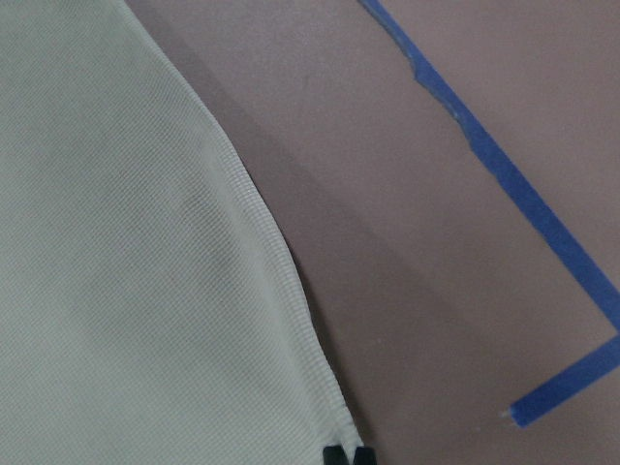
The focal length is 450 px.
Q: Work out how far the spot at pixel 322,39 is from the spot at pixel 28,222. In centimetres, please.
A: 18.0 cm
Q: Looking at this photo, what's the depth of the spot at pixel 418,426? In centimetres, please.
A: 19.2 cm
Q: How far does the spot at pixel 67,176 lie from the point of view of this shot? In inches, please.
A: 9.3 in
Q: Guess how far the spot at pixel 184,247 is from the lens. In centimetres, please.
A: 21.7 cm
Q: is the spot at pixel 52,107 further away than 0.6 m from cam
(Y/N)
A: N
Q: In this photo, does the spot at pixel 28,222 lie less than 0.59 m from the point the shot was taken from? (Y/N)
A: Y
